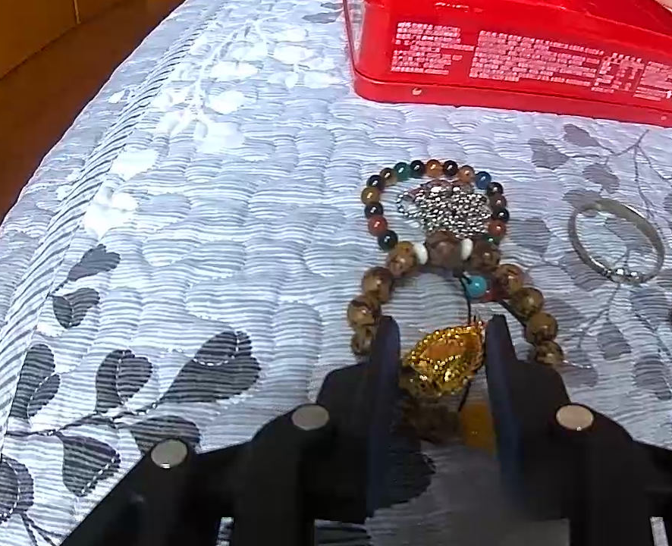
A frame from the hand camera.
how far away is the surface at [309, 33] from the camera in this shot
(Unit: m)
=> 0.292 metres
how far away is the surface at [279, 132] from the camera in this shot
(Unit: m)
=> 0.218 metres
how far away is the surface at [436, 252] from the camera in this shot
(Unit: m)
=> 0.156 metres
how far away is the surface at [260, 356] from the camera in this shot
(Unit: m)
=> 0.147 metres
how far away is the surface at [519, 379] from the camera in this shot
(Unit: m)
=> 0.085 metres
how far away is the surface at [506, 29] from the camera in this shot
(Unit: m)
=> 0.204 metres
